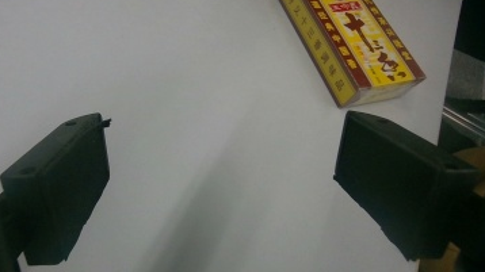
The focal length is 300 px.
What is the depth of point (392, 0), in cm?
27.2
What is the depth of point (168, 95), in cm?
18.2
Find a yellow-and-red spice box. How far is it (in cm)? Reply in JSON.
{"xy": [366, 65], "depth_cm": 19.3}
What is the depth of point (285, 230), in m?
0.159
